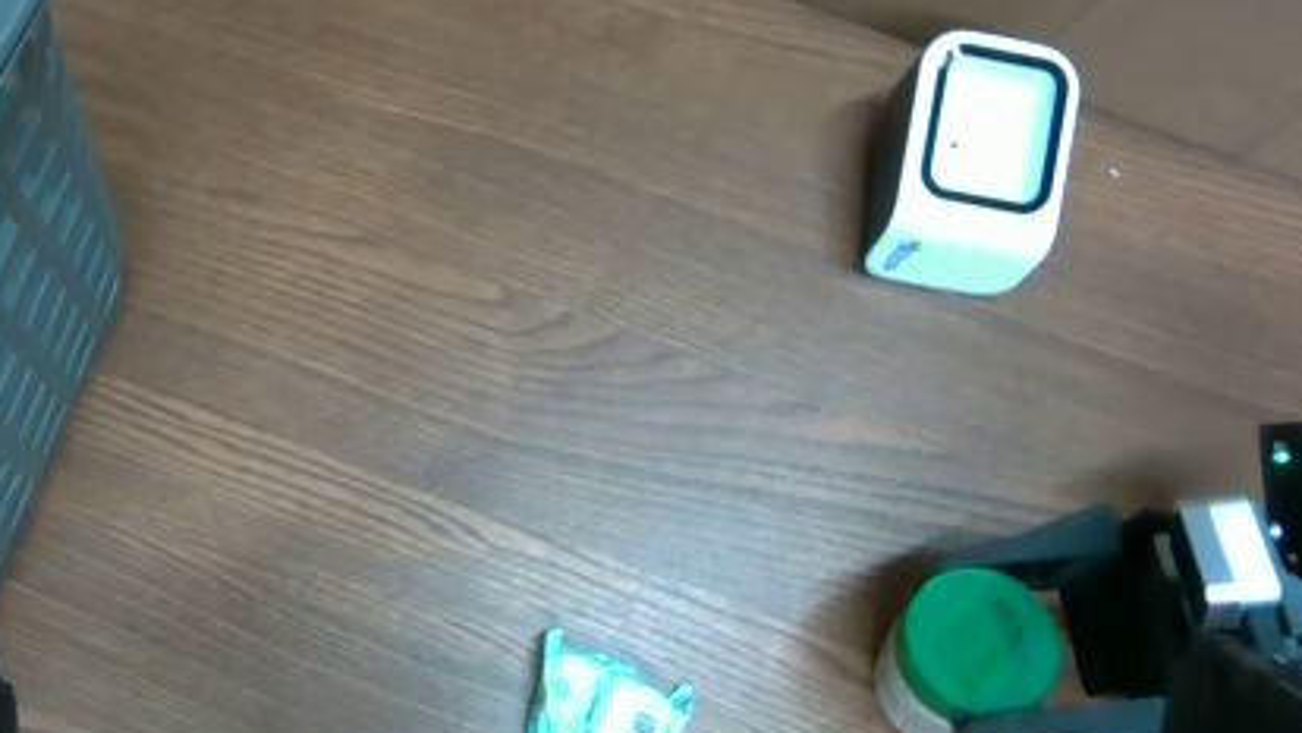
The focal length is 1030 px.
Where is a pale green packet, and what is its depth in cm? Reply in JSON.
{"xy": [605, 728], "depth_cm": 47.6}
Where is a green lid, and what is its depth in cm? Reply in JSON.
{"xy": [976, 637], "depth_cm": 44.8}
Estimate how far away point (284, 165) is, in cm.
58.0
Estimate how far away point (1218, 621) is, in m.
0.376
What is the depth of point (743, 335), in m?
0.577
